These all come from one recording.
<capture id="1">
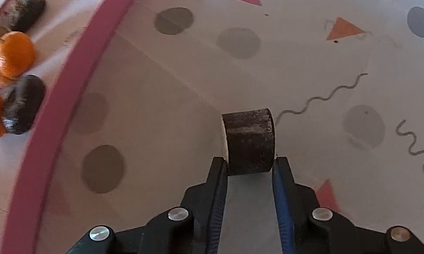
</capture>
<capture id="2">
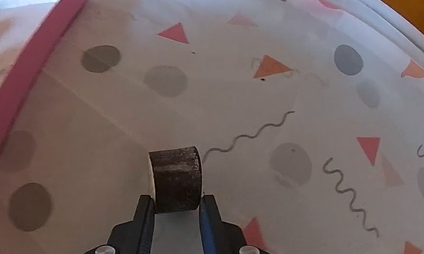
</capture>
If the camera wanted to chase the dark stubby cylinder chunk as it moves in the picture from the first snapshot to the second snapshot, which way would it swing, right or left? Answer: Left
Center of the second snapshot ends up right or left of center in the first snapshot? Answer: Right
